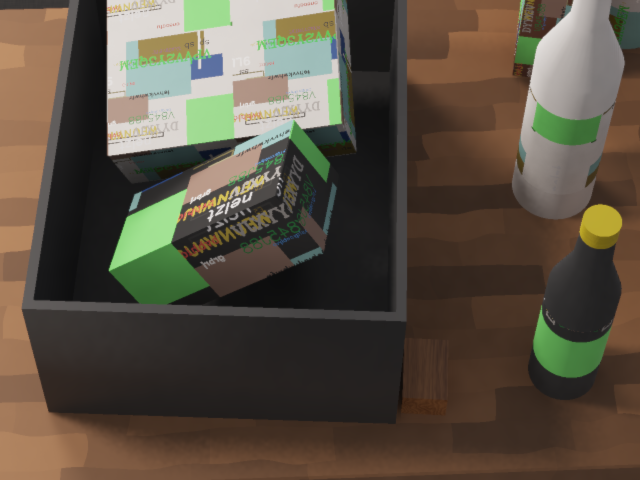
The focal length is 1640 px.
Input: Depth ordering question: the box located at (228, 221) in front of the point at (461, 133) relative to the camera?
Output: Yep.
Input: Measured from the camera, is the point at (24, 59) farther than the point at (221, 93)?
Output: Yep.
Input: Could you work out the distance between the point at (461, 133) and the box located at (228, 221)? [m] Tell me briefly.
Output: Approximately 0.38 metres.
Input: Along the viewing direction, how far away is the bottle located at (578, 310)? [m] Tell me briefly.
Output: That's 1.31 metres.
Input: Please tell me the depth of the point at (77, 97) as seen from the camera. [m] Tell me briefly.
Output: About 1.47 metres.
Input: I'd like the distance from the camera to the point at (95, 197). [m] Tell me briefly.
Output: 1.54 metres, roughly.
